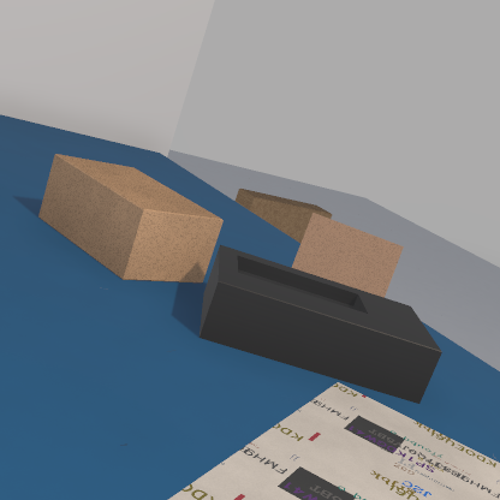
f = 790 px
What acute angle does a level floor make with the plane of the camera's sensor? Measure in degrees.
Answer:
77 degrees
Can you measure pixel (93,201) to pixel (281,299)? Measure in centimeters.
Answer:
15.6 cm
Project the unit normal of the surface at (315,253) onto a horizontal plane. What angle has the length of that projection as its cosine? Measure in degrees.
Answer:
21 degrees
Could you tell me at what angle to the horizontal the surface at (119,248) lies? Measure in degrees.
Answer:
90 degrees
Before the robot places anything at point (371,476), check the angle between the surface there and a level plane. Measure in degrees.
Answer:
0 degrees
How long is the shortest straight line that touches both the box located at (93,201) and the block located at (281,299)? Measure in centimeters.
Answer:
1.7 cm
